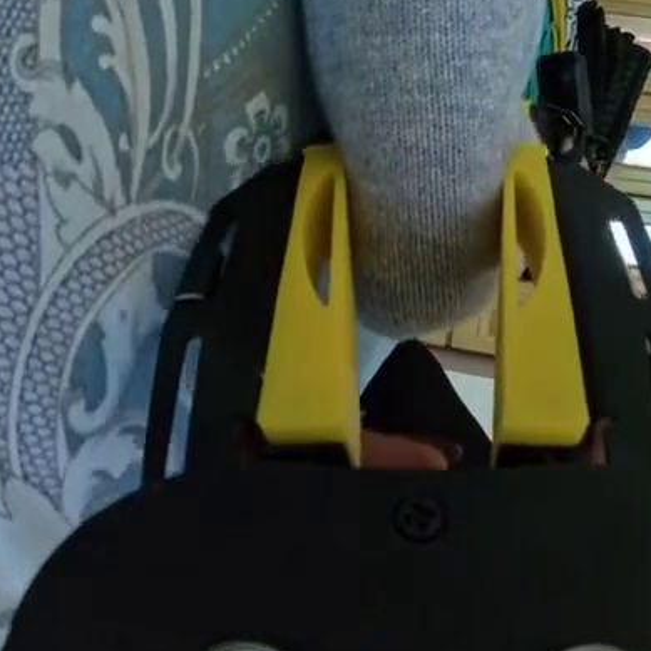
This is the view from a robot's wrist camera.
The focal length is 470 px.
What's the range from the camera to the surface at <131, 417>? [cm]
9.3 centimeters, roughly.
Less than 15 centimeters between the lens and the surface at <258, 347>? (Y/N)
Y
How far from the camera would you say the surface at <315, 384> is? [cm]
Estimated at 7.6 centimeters.
